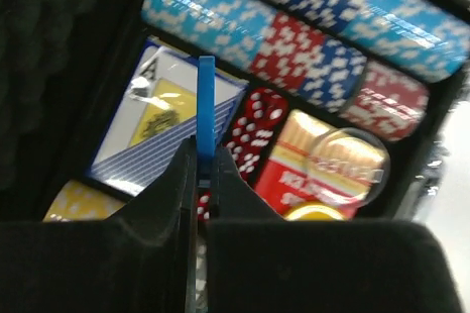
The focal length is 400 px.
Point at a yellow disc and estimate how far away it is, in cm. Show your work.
Position in the image: (319, 209)
Opposite edges: (287, 212), (338, 211)
Apparent size = √((338 − 287)² + (212 − 211)²) = 51 px
True size ≈ 3.1 cm
Distance from the camera = focal length × true size / apparent size = 400 × 3.1 / 51 = 24.3 cm
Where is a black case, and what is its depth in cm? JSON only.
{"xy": [59, 155], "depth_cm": 22.1}
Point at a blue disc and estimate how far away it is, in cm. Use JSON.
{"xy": [206, 91], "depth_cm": 13.5}
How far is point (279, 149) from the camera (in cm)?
24.2
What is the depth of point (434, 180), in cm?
27.0
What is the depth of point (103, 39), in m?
0.216
